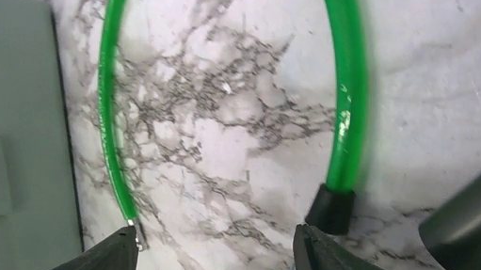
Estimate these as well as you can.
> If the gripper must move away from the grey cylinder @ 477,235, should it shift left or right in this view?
left
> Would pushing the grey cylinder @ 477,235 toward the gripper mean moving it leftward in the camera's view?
yes
